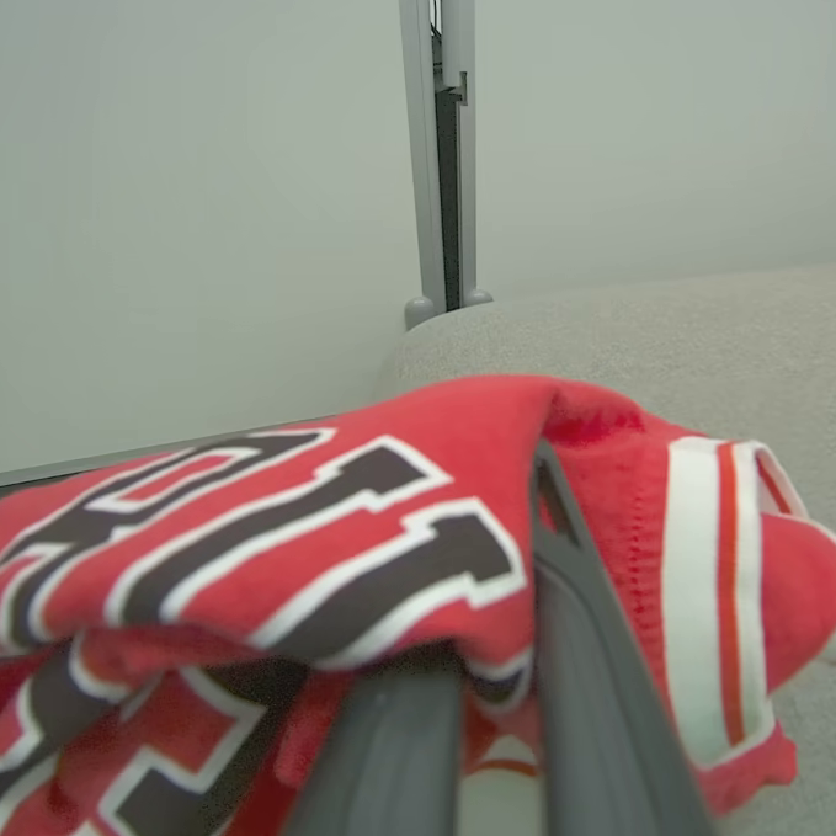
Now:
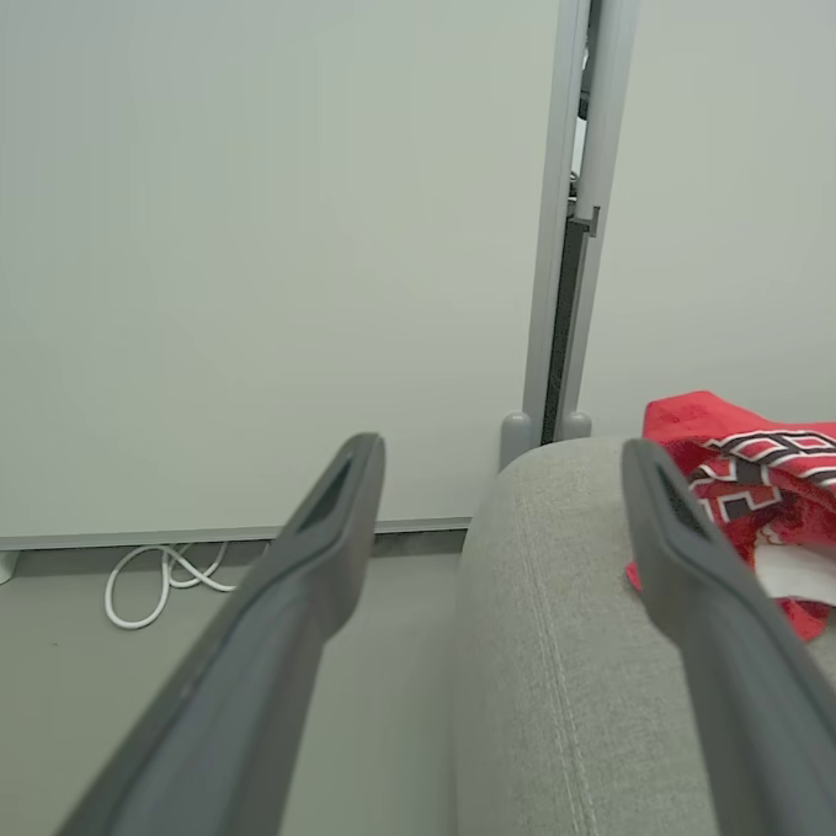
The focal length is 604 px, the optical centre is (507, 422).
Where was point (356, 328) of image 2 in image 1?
[237, 227]
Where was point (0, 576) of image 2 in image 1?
out of view
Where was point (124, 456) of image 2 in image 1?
[28, 388]
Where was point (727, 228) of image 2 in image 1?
[600, 83]
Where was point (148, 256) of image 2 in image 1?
[1, 176]
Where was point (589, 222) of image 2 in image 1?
[458, 89]
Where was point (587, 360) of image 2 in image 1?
[480, 236]
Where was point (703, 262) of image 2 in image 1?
[581, 122]
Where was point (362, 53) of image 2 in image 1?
out of view
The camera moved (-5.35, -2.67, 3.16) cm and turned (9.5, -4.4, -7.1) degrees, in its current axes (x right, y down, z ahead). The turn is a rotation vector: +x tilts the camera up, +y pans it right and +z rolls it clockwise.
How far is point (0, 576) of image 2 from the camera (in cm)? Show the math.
In image 1: out of view, so can't triangulate
Depth ≈ 75.9 cm
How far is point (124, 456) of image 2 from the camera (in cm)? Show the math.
In image 1: (28, 388)
Lens distortion: too large to triangulate
Depth ≈ 70.7 cm
